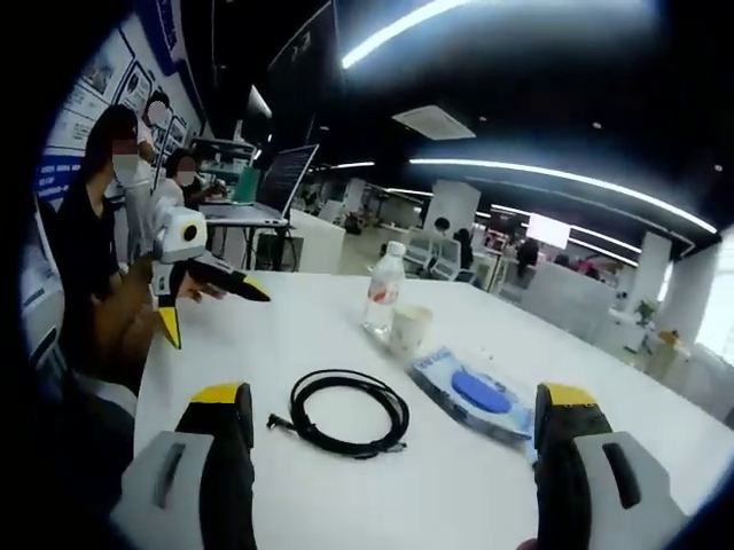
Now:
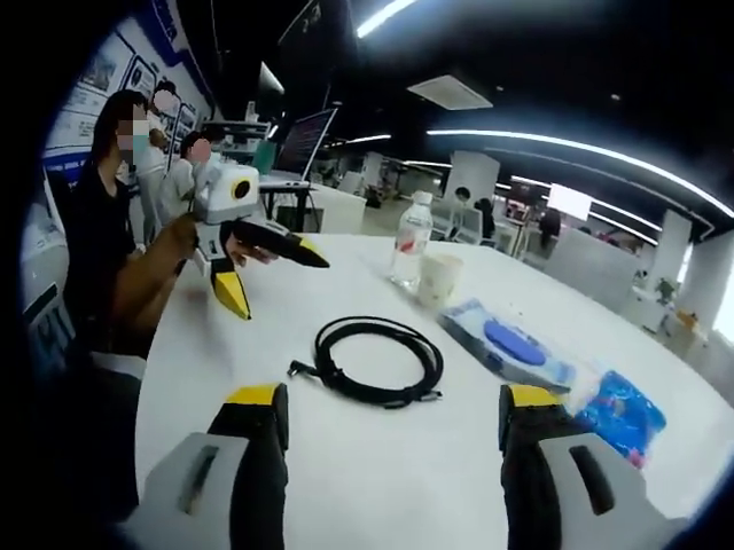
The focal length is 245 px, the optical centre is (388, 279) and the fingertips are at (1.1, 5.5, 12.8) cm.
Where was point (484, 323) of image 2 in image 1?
[452, 374]
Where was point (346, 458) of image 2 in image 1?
[320, 501]
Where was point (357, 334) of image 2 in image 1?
[329, 387]
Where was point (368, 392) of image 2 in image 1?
[339, 445]
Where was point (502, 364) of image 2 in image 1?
[467, 415]
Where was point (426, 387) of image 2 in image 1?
[392, 439]
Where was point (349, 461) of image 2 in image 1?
[322, 503]
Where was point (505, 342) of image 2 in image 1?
[471, 392]
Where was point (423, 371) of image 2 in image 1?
[390, 423]
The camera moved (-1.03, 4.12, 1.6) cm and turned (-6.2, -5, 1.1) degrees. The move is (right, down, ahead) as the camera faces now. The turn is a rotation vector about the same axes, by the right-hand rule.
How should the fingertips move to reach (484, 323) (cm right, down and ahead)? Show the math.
Same point in image 1: (452, 374)
Lens distortion: too large to triangulate
Estimated depth ≈ 34.2 cm
Right of the camera ≈ 14.3 cm
Down from the camera ≈ 6.6 cm
From the fingertips = (right, down, depth) - fingertips = (14.3, 6.6, 34.2) - (1.1, 5.5, 12.8) = (13.2, 1.1, 21.4) cm
Would the fingertips close on that exact spot? no
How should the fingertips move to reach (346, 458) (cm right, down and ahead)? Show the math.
Same point in image 1: (320, 501)
Lens distortion: too large to triangulate
Estimated depth ≈ 14.1 cm
Right of the camera ≈ -3.0 cm
Down from the camera ≈ 13.1 cm
From the fingertips = (right, down, depth) - fingertips = (-3.0, 13.1, 14.1) - (1.1, 5.5, 12.8) = (-4.1, 7.6, 1.3) cm
Would the fingertips close on that exact spot? no
